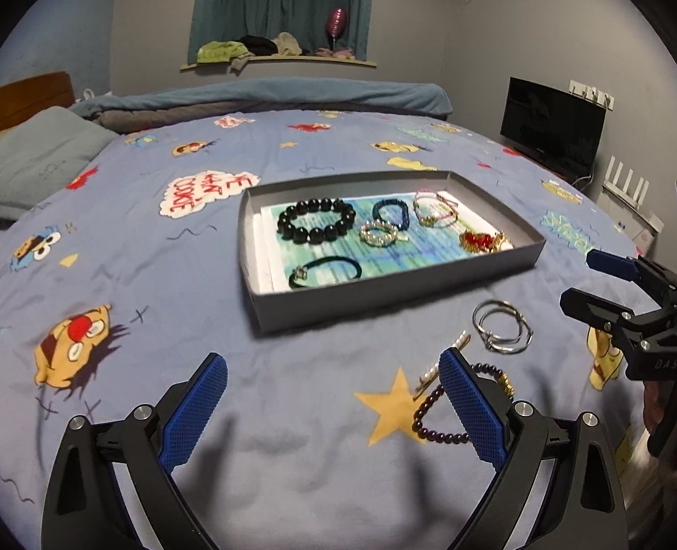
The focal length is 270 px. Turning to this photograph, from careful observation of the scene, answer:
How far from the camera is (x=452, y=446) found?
12.7 centimetres

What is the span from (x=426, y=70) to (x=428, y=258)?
265.1cm

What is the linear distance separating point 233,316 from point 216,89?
112.7 cm

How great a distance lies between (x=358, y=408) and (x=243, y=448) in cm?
6.9

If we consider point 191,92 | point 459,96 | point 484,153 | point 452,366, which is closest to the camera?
point 452,366

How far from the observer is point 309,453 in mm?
121

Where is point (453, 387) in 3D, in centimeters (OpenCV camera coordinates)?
(4.5, 4.3, 9.3)

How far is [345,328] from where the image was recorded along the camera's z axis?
18.4 cm

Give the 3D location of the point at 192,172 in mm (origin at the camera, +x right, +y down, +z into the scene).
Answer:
(-258, -183, 410)

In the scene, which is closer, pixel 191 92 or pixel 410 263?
pixel 410 263

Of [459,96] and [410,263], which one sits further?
[459,96]

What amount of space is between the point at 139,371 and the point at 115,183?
1.484 ft

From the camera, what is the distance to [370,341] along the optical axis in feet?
0.583

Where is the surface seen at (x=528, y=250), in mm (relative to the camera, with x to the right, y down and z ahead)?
(187, -25, 221)

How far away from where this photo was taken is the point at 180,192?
0.342 m

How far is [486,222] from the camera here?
314 mm

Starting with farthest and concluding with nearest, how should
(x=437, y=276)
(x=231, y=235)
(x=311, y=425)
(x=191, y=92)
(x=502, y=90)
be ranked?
1. (x=502, y=90)
2. (x=191, y=92)
3. (x=231, y=235)
4. (x=437, y=276)
5. (x=311, y=425)

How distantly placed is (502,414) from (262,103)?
47.80 inches

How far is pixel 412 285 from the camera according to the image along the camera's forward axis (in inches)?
7.63

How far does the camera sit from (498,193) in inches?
16.57

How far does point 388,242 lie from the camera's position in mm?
268

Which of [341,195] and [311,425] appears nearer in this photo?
[311,425]

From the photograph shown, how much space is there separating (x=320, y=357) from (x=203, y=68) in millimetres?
2370
